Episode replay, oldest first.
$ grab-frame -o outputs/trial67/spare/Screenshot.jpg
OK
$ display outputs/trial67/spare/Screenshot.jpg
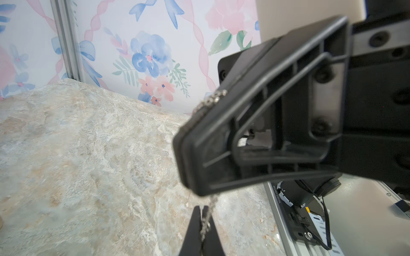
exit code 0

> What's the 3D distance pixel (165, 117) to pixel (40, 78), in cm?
~40.0 centimetres
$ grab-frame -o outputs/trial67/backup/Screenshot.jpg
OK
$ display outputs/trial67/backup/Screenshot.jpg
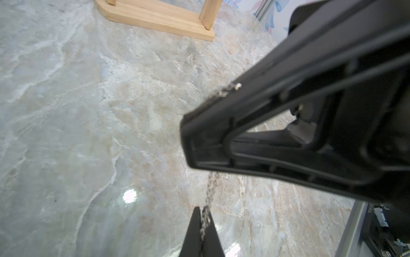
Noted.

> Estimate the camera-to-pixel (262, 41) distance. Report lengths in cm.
The depth is 54.2 centimetres.
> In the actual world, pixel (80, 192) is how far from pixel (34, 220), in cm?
My estimate is 2.9 centimetres.
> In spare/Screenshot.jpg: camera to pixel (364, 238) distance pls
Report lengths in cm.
Approximately 34.9 centimetres.
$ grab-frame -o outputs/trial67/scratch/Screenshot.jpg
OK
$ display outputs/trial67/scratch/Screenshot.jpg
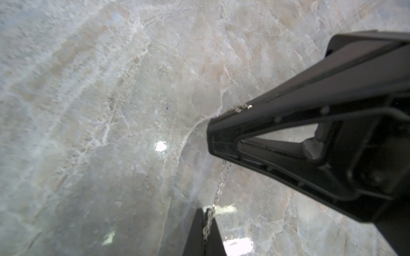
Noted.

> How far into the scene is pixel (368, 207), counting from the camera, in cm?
Somewhere near 6.5 centimetres.
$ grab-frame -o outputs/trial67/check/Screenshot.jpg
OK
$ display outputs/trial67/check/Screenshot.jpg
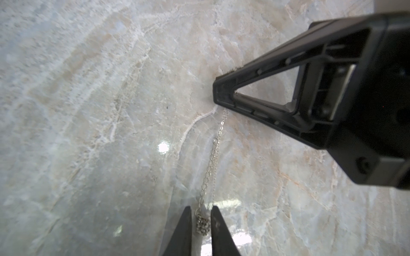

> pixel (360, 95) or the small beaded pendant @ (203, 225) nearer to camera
Going with pixel (360, 95).
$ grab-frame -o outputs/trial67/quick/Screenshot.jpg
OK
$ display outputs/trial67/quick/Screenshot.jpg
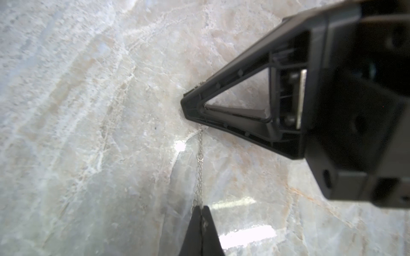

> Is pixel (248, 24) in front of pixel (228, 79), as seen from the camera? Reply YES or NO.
NO.
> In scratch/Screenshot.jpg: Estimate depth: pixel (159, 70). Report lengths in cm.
Its depth is about 11.2 centimetres.
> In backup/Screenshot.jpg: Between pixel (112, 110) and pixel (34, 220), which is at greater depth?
Looks like pixel (112, 110).
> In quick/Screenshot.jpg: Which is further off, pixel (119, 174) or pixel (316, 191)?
Pixel (316, 191) is further away.
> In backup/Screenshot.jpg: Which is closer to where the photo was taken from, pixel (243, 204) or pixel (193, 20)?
That's pixel (243, 204).
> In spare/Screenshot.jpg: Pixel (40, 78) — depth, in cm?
44.9 centimetres from the camera.
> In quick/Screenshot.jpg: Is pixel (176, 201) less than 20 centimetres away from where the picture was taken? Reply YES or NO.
YES.
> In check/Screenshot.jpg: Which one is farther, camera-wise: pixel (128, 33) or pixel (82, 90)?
I think pixel (128, 33).
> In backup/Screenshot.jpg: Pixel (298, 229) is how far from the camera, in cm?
That's 20.3 centimetres.
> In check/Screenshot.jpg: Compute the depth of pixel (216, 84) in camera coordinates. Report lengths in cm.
10.0 centimetres or so.
